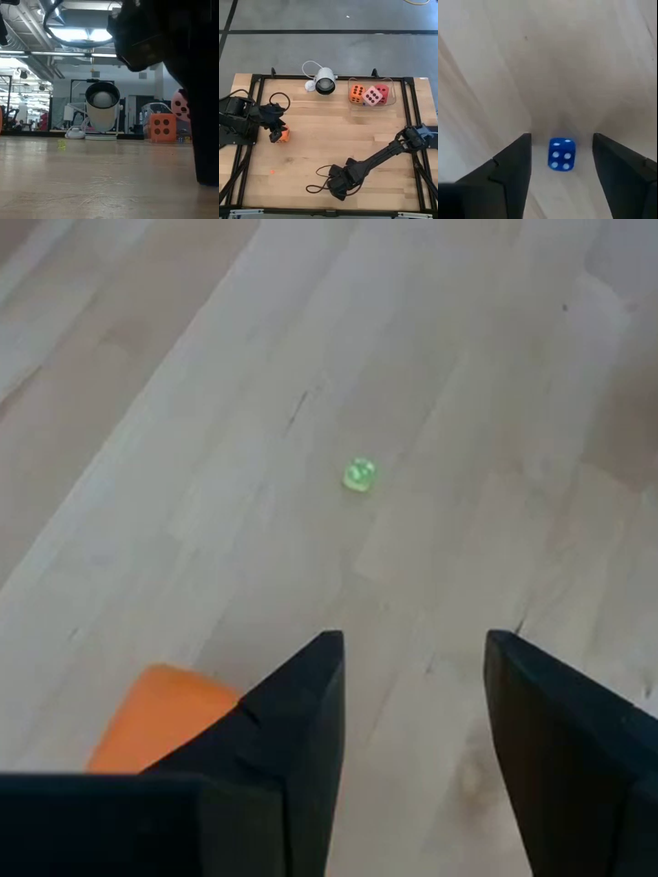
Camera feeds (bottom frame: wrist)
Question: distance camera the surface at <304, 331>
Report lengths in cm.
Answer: 33.2cm.

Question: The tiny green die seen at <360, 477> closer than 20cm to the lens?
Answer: No.

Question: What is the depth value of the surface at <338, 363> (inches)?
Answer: 13.1in.

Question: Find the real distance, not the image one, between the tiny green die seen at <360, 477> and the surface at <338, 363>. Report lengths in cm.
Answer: 6.7cm.

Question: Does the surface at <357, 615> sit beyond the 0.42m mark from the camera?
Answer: No.

